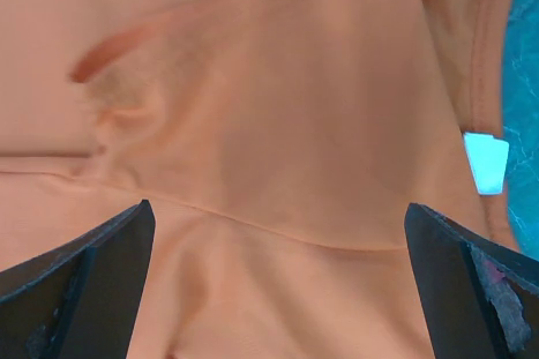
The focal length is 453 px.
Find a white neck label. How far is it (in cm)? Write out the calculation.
Location: (485, 164)
Endpoints: (486, 134), (486, 195)
Span in pixels = 195 − 134 = 61 px
True span ≈ 2.8 cm
Depth = focal length × true span ÷ span in pixels = 453 × 2.8 ÷ 61 = 20.8 cm
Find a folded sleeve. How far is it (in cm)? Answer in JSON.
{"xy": [286, 130], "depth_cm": 20.9}
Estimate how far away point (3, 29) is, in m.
0.214
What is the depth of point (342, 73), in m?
0.204
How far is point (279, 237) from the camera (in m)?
0.215
